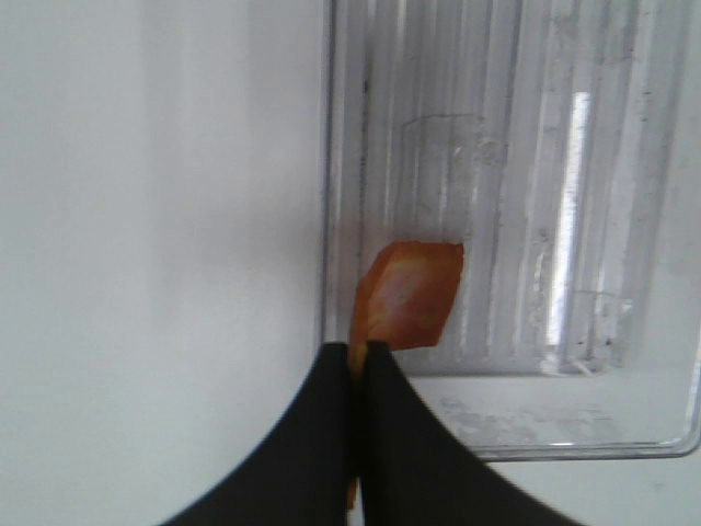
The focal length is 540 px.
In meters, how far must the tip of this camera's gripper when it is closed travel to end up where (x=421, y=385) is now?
0.114

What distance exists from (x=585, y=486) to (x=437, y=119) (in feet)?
0.573

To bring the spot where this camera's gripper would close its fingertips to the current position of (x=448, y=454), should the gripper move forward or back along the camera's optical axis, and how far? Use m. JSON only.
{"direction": "back", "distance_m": 0.045}

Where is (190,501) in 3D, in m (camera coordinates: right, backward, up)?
(-0.066, -0.228, -0.110)

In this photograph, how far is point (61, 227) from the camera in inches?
8.02

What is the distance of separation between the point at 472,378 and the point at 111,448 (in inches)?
5.94

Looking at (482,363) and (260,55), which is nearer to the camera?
(260,55)

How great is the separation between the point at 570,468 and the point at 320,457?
8.15 inches

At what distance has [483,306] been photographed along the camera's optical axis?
223mm

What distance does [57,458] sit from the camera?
0.722 ft

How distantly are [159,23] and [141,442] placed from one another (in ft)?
0.533

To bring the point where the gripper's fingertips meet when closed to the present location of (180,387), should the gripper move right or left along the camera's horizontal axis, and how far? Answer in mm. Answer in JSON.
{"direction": "left", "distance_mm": 68}

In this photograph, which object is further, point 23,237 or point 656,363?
point 656,363

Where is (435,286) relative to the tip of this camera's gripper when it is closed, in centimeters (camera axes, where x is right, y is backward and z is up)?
(3.4, -8.9, 1.3)

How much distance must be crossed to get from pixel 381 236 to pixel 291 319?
0.162ft

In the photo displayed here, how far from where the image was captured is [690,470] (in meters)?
0.246

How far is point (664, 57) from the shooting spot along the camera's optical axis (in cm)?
20.7

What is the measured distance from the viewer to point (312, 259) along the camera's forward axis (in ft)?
0.701

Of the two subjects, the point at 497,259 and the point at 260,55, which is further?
the point at 497,259

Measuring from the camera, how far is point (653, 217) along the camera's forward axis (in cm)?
21.9

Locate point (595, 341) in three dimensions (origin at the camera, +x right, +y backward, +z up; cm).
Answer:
(10.4, -23.0, -4.3)

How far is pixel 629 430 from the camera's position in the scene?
9.43 inches

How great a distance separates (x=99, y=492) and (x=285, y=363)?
93 mm

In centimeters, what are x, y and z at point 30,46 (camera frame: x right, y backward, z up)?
(-11.2, -19.2, 6.8)

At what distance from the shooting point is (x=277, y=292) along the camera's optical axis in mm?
215
